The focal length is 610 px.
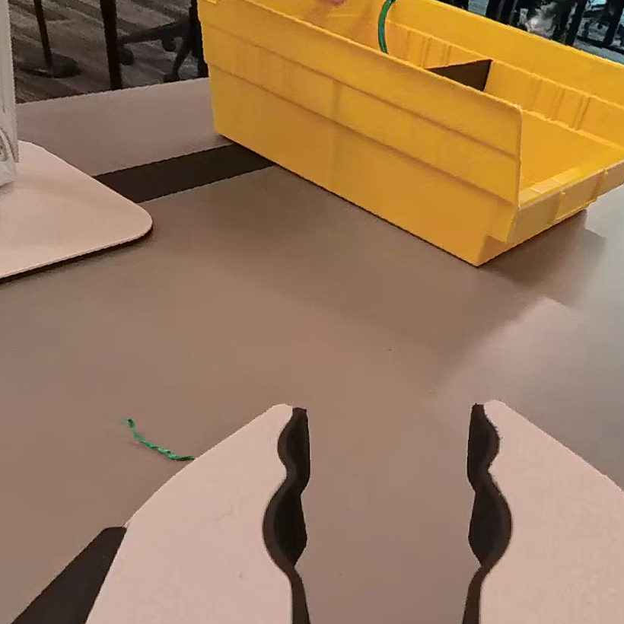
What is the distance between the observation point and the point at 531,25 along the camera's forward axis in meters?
4.77

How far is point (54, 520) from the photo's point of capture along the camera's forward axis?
223 mm

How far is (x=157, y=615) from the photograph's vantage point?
0.07 meters

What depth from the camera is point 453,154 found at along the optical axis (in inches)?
16.04

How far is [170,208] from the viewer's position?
0.45 meters

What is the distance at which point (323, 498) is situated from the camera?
0.791 ft

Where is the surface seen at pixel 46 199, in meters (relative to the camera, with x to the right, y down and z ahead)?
(-0.156, -0.056, 0.428)

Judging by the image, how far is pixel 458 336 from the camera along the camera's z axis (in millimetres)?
352

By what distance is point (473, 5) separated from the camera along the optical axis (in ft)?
15.00

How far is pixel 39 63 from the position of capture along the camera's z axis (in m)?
3.17
